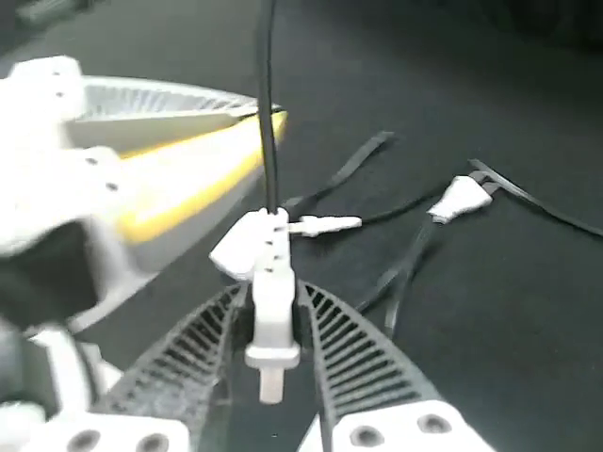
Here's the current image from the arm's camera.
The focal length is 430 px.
Please report the distance between the lens and the point at (561,385). (Unit: centimeters)
=> 24.3 centimetres
Please report the distance between the lens and the held plug @ (268,283). (Unit: centimeters)
=> 11.7 centimetres
Please report the distance between the lens and the point at (347,324). (Unit: centimeters)
=> 10.2 centimetres
Please report the distance between the lens and the point at (577,340). (Unit: centimeters)
=> 25.5 centimetres
